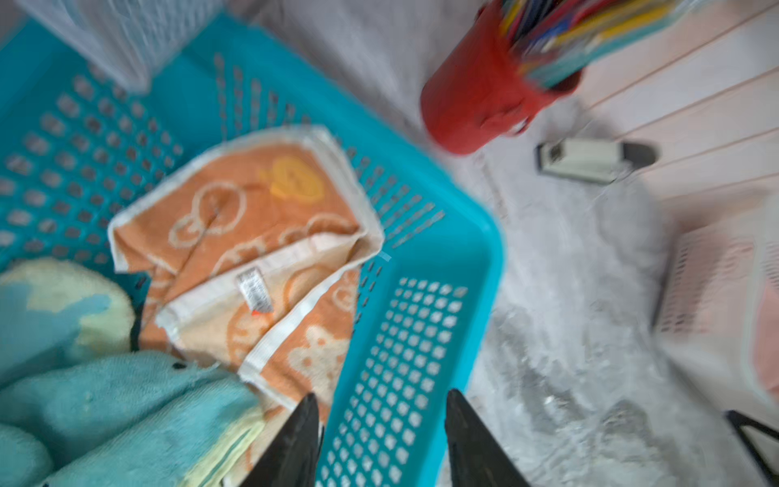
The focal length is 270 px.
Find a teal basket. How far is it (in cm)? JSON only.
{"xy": [93, 143], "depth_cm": 15.6}
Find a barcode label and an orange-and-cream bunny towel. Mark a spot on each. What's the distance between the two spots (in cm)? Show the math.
Barcode label: pixel (250, 279), depth: about 19.8 cm
Orange-and-cream bunny towel: pixel (252, 235), depth: about 20.6 cm
Offset in the image plane: about 3.0 cm
Depth offset = 20.6 - 19.8 = 0.8 cm
Distance = sqrt(offset in the image plane^2 + depth offset^2) = sqrt(3.0^2 + 0.8^2) = 3.1 cm
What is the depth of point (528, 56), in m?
0.196
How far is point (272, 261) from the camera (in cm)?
20.6
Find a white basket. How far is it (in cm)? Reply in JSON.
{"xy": [128, 36], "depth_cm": 9.2}
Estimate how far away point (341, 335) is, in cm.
22.7
